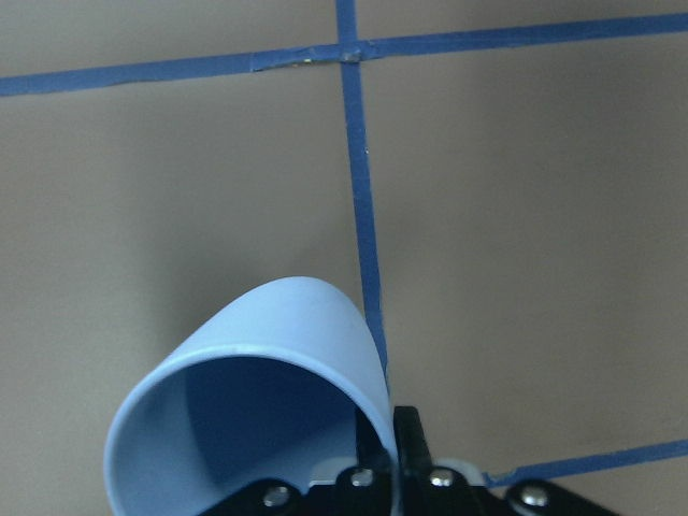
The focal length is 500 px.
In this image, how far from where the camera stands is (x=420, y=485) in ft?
0.365

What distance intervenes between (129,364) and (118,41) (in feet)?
0.503

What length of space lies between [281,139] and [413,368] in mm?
132

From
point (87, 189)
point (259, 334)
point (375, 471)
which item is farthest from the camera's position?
point (87, 189)

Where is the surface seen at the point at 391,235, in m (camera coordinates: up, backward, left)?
(0.010, -0.247, -0.021)

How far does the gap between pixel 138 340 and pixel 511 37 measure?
0.235 meters

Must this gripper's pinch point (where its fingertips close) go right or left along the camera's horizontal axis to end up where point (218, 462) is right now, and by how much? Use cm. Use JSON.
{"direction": "left", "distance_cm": 5.9}

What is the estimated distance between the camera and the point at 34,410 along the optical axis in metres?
0.243

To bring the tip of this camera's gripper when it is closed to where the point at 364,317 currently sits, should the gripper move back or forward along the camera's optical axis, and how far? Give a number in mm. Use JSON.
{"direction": "forward", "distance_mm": 88}

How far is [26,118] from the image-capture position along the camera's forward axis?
230 mm

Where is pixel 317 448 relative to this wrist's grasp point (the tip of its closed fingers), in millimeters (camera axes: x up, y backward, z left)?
(-17, -34, 24)

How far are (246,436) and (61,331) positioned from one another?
11.3cm

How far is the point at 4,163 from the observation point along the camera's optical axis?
9.09 inches

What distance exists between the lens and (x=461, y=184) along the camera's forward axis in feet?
0.812

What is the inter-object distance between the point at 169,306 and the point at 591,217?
0.711 ft

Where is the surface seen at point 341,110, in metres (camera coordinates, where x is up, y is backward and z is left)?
(0.071, -0.240, 0.004)

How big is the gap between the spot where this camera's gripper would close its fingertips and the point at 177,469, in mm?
70

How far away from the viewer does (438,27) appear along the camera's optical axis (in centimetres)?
23.9

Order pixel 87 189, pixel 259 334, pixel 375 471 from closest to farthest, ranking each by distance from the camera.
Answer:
pixel 375 471, pixel 259 334, pixel 87 189

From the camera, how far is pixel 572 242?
255mm

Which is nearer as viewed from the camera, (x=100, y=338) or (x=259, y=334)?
(x=259, y=334)

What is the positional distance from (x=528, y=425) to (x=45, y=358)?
24.6 centimetres

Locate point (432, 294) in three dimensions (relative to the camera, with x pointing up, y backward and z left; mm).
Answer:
(-19, -252, -42)

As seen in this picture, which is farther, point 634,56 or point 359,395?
point 634,56

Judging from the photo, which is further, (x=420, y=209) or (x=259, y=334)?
(x=420, y=209)

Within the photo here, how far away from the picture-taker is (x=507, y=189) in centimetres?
24.9

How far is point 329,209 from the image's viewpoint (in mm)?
244
